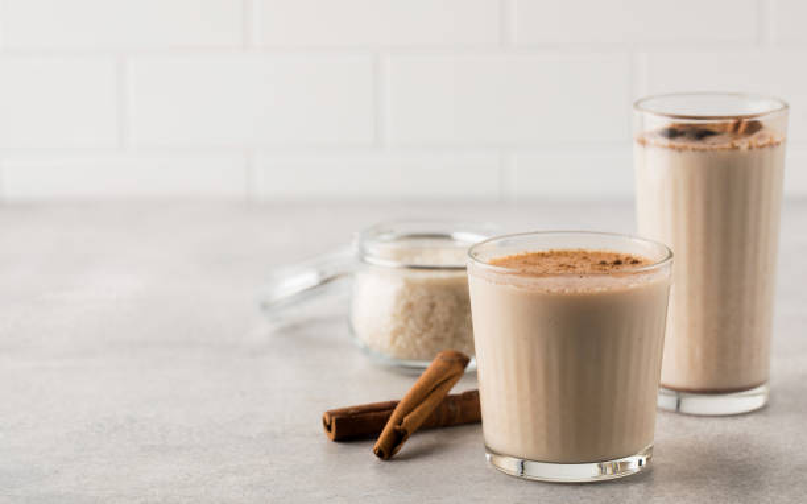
Looking at this photo, what's the depth of the thick glass base at pixel (571, 467)? Answer: 70.0 centimeters
Of the glass jar and the surface at (595, 309), which sits deeper in the scene? Answer: the glass jar
hey which is further back, the surface at (154, 347) or the cinnamon stick at pixel (383, 412) Answer: the surface at (154, 347)
Say which is nearer to the lens: the glass rim at pixel (574, 232) or the surface at (294, 360). Answer: the glass rim at pixel (574, 232)
The surface at (645, 412) is how far from the camera? Answer: 70.8 centimeters
What distance is there between the glass rim at pixel (574, 232) and the glass jar at pixel (396, 289)? Answer: 12.8 centimeters
How far apart are the cinnamon stick at pixel (383, 412) and the thick glass base at pixel (571, 467) in real space, point to point? Answer: 10.0 centimeters
